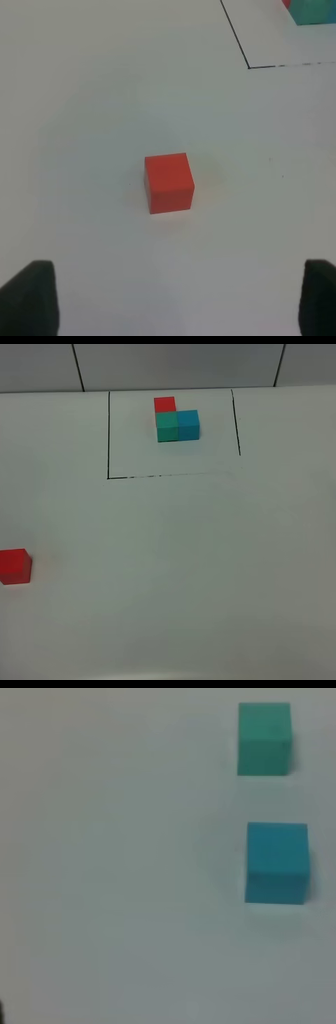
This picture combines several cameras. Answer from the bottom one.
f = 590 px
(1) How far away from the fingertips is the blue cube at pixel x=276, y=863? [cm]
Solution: 26.5 cm.
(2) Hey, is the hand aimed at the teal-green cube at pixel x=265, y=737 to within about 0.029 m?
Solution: No.
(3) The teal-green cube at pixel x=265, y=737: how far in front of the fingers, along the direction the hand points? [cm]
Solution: 34.7 cm.
